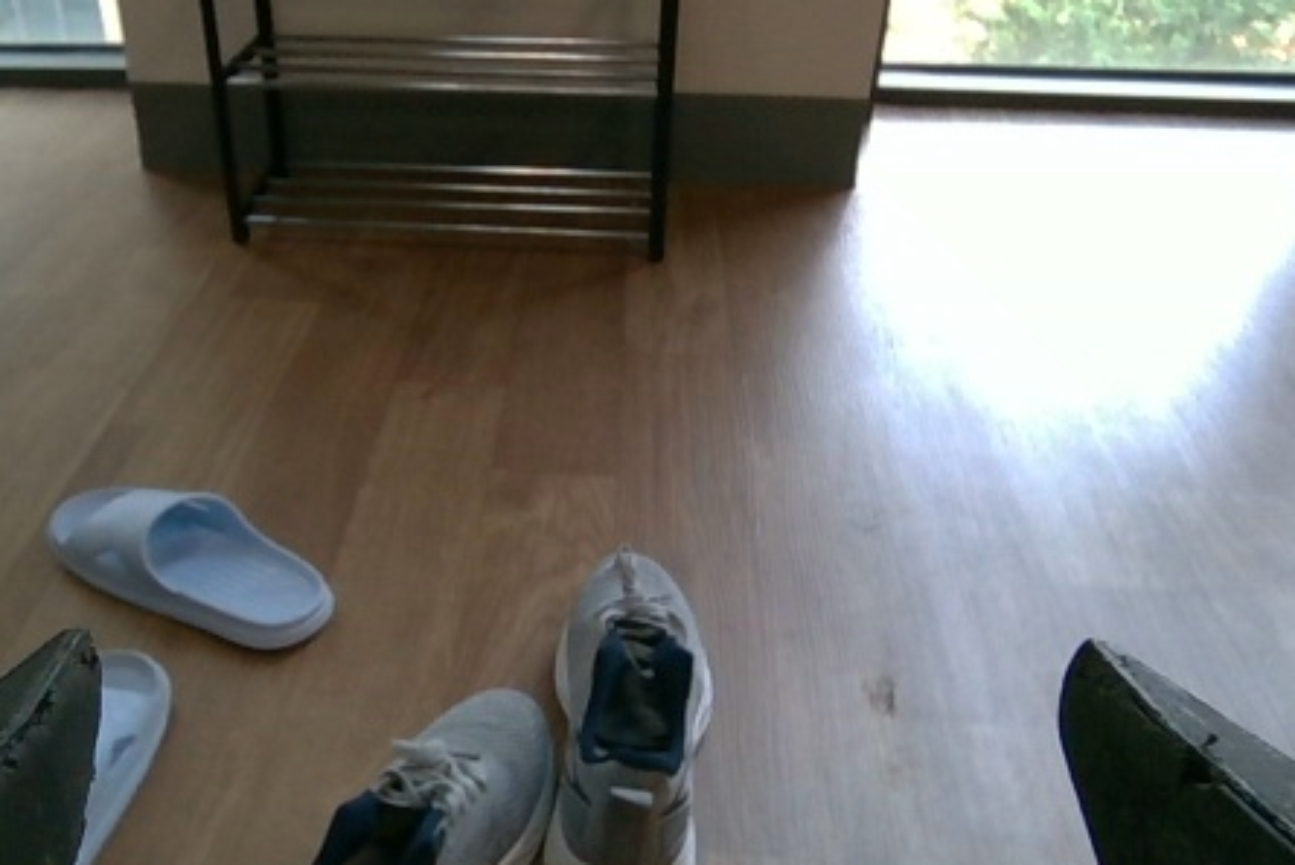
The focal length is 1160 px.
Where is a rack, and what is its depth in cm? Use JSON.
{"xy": [606, 193], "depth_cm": 147.5}
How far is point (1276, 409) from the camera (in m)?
1.045
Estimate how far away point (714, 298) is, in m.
1.240
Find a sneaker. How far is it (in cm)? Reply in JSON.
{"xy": [632, 656], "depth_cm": 63.8}
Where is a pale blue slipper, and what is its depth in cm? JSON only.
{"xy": [178, 554], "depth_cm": 81.9}
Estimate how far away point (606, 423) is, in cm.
103.3
